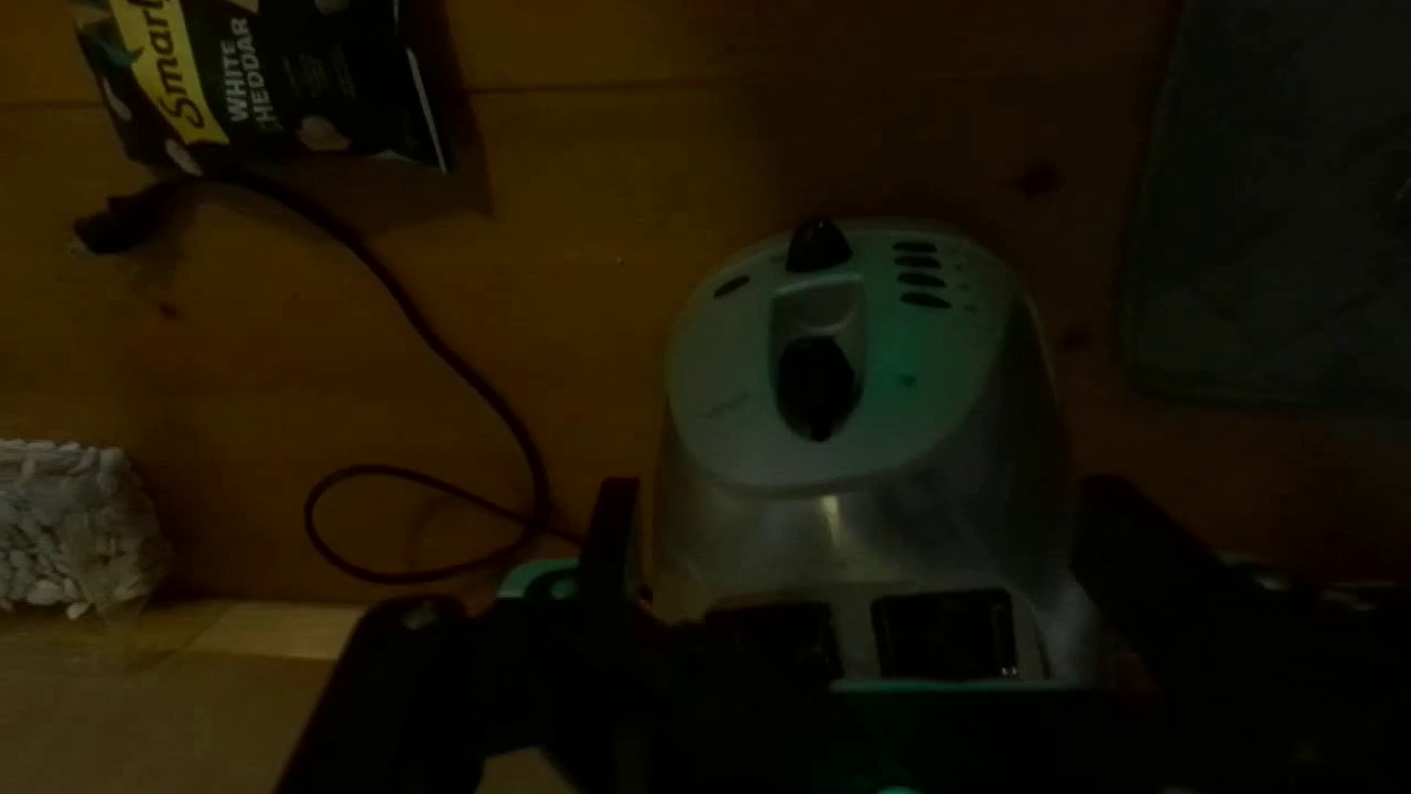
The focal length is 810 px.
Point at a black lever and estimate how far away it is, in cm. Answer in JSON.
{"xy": [817, 387], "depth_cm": 22.1}
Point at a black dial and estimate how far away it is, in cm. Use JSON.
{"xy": [817, 248], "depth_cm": 29.2}
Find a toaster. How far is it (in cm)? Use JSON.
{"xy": [728, 409], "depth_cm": 24.5}
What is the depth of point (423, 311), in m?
0.408
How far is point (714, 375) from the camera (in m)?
0.264
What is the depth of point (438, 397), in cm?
43.1
